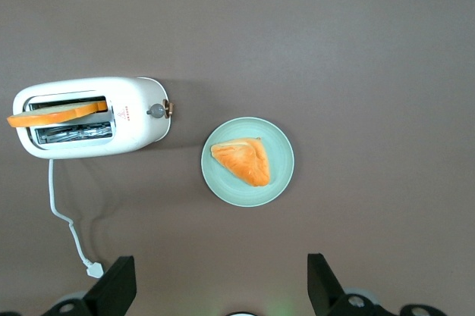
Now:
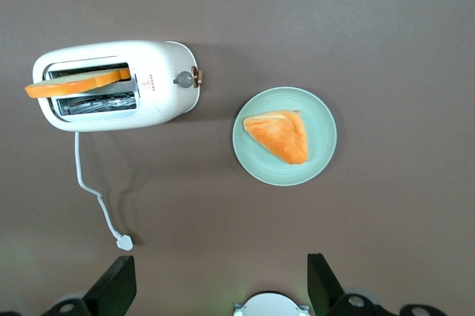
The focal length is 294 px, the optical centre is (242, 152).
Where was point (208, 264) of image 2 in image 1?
[179, 288]
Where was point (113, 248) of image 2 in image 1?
[82, 277]
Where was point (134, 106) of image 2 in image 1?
[110, 135]
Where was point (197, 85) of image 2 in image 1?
[168, 116]
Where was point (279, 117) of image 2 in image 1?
[243, 143]
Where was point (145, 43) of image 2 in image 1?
[121, 79]
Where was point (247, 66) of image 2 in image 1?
[213, 99]
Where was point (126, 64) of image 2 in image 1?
[103, 97]
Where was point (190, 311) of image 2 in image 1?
out of view
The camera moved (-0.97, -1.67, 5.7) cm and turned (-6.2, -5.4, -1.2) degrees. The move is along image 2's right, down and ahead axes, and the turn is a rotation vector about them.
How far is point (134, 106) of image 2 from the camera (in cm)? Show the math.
In image 1: (110, 135)
Lens distortion: small
Corrected for the turn = (110, 135) rotated by (6.2, 5.4, 1.2) degrees = (141, 102)
Shift in x = 141 - 134 = 7 px, too small to triangulate
Depth ≈ 45.9 cm
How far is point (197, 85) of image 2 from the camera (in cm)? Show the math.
In image 1: (168, 116)
Lens distortion: small
Corrected for the turn = (168, 116) rotated by (6.2, 5.4, 1.2) degrees = (197, 83)
Shift in y = 83 - 85 = -2 px, too small to triangulate
Depth ≈ 54.0 cm
